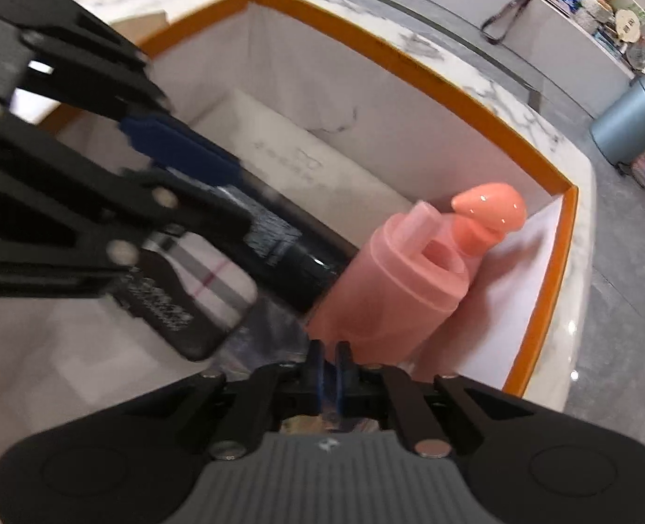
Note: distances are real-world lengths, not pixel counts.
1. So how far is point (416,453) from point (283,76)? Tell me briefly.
About 21.8cm.
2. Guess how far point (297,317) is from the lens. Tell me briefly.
Around 17.9cm.
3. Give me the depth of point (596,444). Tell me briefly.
Roughly 4.3cm.
